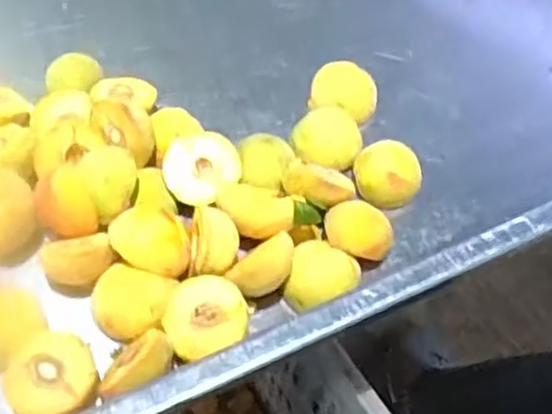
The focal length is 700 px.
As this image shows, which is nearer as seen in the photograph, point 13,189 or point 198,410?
point 13,189

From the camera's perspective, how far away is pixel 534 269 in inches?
41.62

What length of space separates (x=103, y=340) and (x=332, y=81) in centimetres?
31.2

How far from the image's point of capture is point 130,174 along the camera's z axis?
0.545 m

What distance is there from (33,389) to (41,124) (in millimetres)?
224

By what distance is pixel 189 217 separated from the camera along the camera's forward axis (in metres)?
0.530

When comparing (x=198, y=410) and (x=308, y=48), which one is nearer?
(x=308, y=48)

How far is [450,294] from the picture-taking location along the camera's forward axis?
39.96 inches

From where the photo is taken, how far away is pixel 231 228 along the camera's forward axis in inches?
20.52

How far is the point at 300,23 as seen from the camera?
73.7cm

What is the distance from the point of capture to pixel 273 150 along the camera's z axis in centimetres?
58.7

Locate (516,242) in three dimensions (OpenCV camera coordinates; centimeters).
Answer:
(17.7, 2.7, 52.6)

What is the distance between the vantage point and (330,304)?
481 millimetres

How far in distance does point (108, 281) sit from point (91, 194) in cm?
7.2

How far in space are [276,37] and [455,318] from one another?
50.4 centimetres

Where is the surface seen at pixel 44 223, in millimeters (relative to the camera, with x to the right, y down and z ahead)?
(-175, 13, 518)

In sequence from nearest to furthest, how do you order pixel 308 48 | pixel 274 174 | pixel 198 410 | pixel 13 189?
pixel 13 189 < pixel 274 174 < pixel 308 48 < pixel 198 410

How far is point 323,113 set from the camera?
61.2 cm

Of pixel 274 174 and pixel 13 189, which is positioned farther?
pixel 274 174

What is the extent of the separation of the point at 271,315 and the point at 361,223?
0.099m

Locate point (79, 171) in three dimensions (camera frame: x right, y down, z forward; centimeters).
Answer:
(-15.4, -2.7, 53.7)

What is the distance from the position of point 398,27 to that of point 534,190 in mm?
223

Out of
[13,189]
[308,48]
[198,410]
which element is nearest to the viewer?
[13,189]
